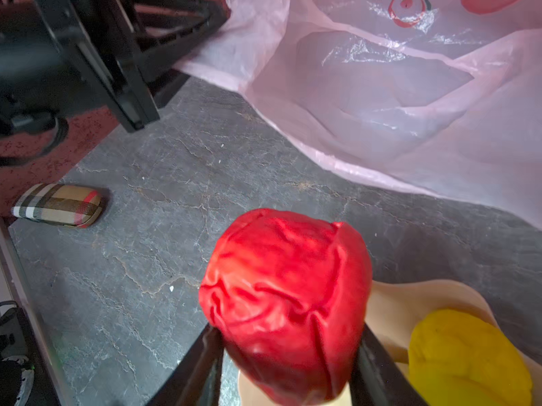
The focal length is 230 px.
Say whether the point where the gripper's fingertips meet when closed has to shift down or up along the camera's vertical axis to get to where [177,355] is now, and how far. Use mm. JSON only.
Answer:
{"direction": "down", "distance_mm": 114}

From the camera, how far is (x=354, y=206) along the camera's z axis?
0.28 m

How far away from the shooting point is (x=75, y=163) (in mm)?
504

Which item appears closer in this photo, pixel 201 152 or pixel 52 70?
pixel 52 70

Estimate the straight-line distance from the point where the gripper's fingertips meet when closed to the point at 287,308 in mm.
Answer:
32

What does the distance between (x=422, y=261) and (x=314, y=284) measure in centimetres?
22.8

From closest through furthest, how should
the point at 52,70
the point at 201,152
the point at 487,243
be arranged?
1. the point at 52,70
2. the point at 487,243
3. the point at 201,152

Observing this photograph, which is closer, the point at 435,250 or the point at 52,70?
the point at 52,70

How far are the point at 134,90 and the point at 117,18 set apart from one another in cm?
3.5

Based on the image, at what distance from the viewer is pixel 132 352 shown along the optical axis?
28.5 cm

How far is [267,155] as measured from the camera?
1.145ft

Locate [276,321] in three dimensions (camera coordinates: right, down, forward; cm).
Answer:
(0.2, 3.3, 6.9)

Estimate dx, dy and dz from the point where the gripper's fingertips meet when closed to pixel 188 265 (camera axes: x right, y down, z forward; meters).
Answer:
(-0.112, 0.029, 0.216)

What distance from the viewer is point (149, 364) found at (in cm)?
27.5

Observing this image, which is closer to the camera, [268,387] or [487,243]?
[268,387]

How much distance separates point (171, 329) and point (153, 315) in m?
0.03

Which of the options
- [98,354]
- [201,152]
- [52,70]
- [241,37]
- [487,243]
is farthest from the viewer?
[201,152]

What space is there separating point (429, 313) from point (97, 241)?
43.9cm

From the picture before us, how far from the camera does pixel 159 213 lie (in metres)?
0.36

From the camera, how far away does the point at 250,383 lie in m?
0.07

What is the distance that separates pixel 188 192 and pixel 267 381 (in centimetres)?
32.2

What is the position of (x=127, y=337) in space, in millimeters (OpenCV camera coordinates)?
(-176, 155, 294)

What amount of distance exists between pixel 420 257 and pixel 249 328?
242 mm

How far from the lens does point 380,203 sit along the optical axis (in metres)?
0.28

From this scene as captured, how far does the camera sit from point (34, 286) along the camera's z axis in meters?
0.36

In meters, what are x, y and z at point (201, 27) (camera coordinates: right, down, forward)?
(-0.048, -0.114, 0.158)

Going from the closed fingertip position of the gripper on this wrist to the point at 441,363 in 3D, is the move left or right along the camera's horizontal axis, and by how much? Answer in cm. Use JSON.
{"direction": "right", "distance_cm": 11.0}
